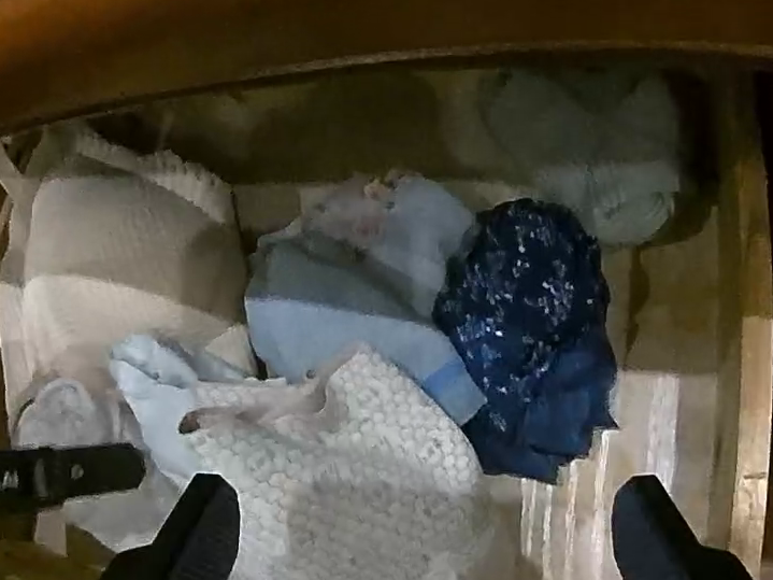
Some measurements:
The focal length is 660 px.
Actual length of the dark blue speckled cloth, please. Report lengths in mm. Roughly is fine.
It's about 105 mm long.
